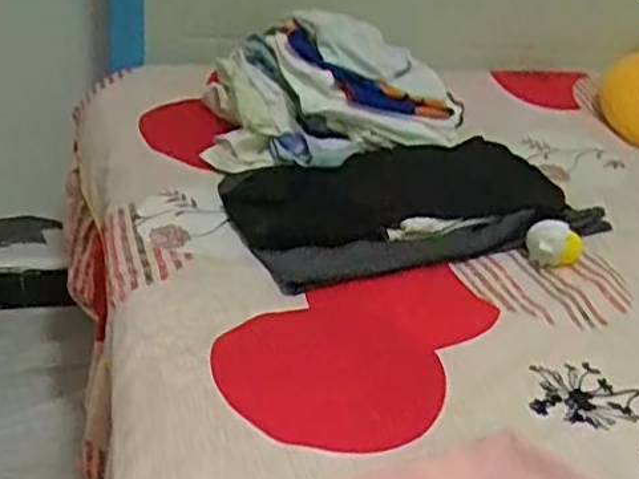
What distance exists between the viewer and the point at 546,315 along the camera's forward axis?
34.50 inches

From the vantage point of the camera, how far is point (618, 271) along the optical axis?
96.4cm

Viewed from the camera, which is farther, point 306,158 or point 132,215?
point 306,158

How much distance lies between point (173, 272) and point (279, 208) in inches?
9.62

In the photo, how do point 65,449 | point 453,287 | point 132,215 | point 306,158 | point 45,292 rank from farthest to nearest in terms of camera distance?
point 45,292
point 65,449
point 306,158
point 132,215
point 453,287

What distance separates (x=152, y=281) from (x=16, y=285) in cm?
107.3

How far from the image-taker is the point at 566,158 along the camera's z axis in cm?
130.3

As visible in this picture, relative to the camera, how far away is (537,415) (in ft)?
2.347

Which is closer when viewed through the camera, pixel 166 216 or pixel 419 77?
pixel 166 216

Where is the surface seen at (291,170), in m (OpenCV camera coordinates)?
(-0.041, -0.102, 1.139)

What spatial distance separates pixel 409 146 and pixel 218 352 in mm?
584

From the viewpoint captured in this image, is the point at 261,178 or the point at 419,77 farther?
the point at 419,77

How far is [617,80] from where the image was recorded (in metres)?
1.406

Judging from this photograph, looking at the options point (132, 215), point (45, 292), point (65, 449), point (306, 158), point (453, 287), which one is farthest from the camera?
point (45, 292)

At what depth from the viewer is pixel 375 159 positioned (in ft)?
3.963

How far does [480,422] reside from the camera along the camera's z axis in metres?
0.688

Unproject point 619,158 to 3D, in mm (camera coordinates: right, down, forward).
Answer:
(520, -140, 1331)

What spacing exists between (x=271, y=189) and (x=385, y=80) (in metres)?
0.250

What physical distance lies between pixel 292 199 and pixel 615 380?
510mm

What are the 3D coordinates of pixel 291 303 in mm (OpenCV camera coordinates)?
(-31, 71, 864)

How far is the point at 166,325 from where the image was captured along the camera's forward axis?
0.796m

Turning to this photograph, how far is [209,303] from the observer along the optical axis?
819 mm

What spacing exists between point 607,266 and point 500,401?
338 mm
